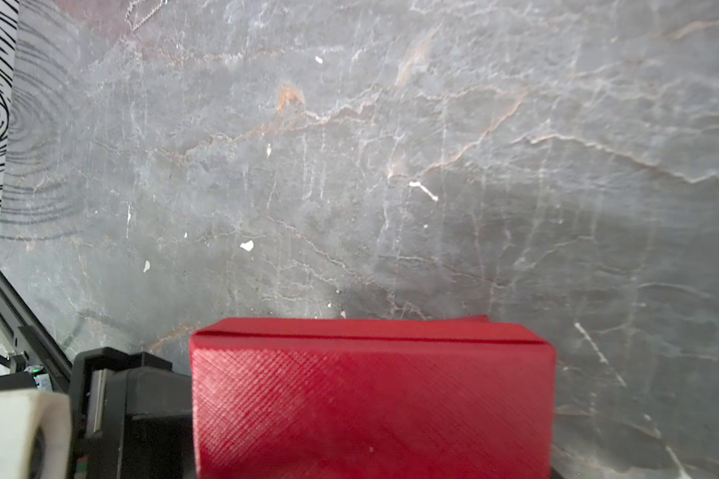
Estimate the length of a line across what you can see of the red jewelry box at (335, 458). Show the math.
Real size ≈ 8.0 cm
Edge pixels: (196, 458), (549, 460)
Apparent size = √((549 − 196)² + (460 − 458)²) = 353 px
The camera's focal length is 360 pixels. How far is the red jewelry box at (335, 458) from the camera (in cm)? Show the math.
Depth = focal length × real size ÷ apparent size = 360 × 8.0 ÷ 353 = 8.2 cm
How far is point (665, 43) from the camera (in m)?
0.113
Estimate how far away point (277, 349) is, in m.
0.079
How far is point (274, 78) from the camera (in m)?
0.203
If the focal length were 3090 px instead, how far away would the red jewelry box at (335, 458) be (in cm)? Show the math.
Depth = focal length × real size ÷ apparent size = 3090 × 8.0 ÷ 353 = 70.0 cm
